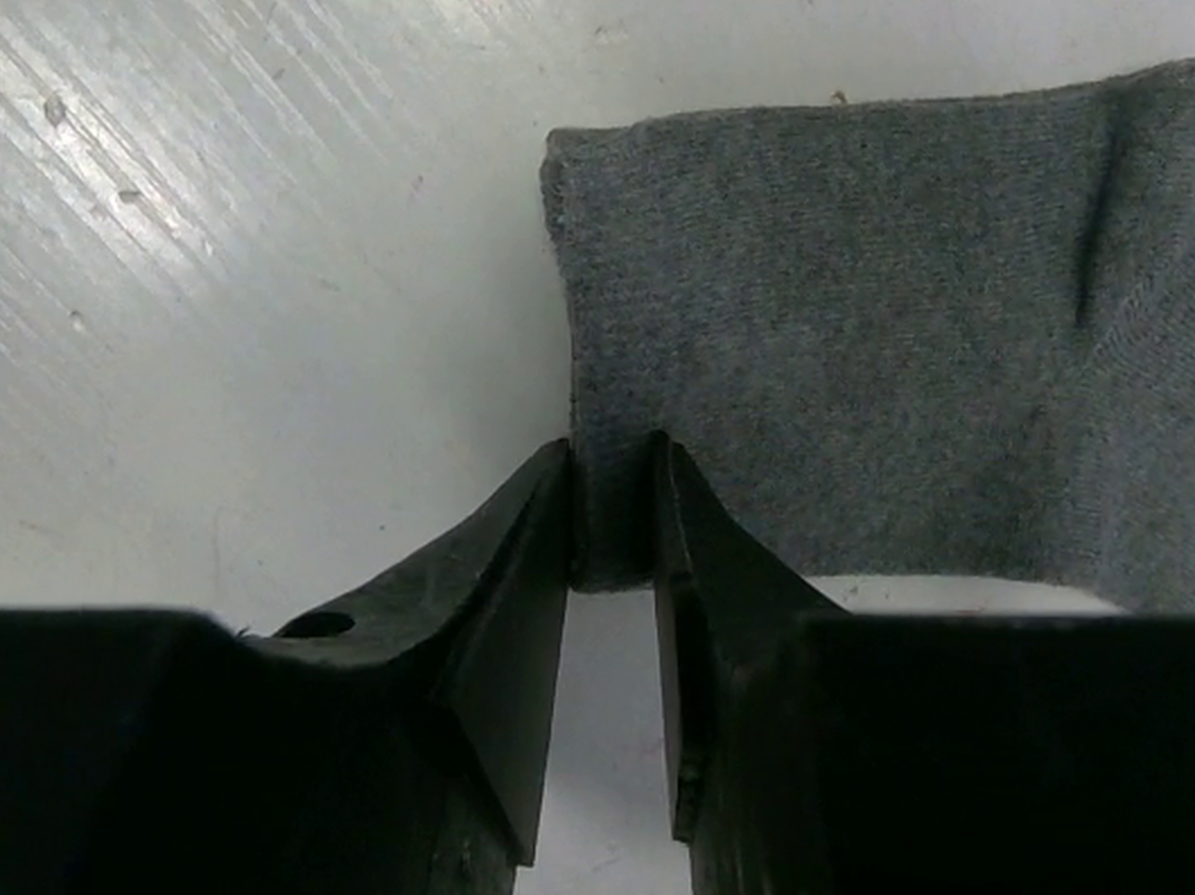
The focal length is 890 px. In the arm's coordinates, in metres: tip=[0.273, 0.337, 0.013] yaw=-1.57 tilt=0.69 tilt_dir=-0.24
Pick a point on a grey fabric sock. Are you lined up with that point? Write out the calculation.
Grey fabric sock: at (1022, 335)
Spot straight below the gripper: (610, 462)
Gap right in the image: about 0.074 m
Gap up in the image: about 0.019 m
Image right, in the arm's axes = (cos(yaw), sin(yaw)) = (cos(-1.57), sin(-1.57)) = (0.001, -1.000)
Image up, in the arm's axes = (-sin(yaw), cos(yaw)) = (1.000, 0.001)
Move = gap right * image right + gap up * image up = 0.074 * (0.001, -1.000) + 0.019 * (1.000, 0.001) = (0.019, -0.074) m
Goal = tip + move = (0.273, 0.337) + (0.019, -0.074) = (0.292, 0.263) m
Length of the move = sqrt(0.019^2 + (-0.074)^2) = 0.076 m
Lined up (within 0.02 m)? 0.076 >= 0.02, so no
